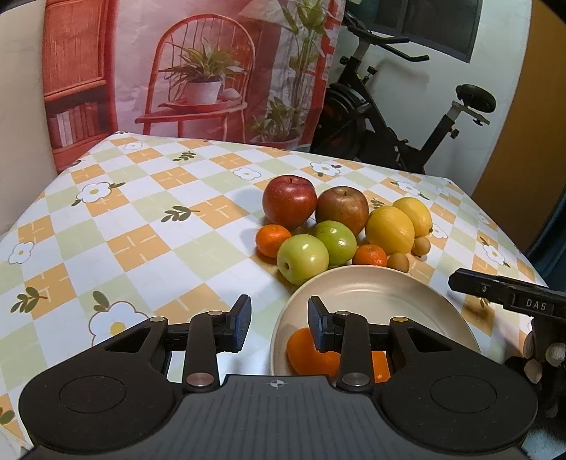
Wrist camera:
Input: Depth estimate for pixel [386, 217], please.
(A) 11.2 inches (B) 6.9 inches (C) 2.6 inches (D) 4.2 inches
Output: (A) 11.2 inches
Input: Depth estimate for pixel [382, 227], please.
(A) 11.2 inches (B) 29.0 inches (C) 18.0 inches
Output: (A) 11.2 inches
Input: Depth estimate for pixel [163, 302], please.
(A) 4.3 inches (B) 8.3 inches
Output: (B) 8.3 inches
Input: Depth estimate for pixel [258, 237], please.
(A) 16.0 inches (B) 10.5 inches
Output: (B) 10.5 inches
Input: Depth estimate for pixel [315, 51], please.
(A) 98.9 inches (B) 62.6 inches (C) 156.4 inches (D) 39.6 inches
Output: (D) 39.6 inches
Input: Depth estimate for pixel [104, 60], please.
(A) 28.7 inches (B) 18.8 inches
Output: (B) 18.8 inches
